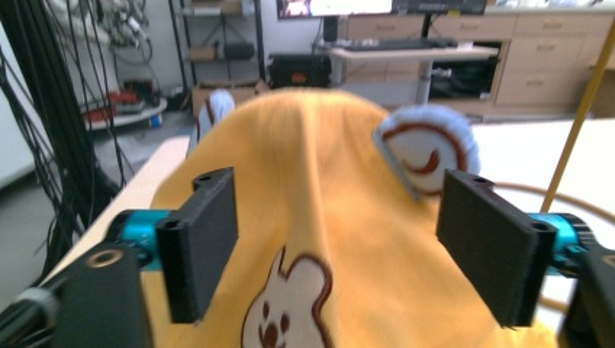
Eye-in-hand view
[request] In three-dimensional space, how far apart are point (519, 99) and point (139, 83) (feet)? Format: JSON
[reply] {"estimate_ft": 10.9}
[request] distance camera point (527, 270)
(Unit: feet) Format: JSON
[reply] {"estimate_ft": 0.2}
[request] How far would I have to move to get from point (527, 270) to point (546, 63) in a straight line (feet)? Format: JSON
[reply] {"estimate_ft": 10.7}
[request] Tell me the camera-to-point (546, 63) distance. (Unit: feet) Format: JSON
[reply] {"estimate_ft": 8.4}
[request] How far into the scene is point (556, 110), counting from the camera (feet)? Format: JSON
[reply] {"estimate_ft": 8.9}
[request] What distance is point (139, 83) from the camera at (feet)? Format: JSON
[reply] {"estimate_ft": 9.1}
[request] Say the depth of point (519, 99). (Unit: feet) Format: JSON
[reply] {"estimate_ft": 8.8}
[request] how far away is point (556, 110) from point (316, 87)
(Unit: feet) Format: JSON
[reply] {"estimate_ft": 6.9}
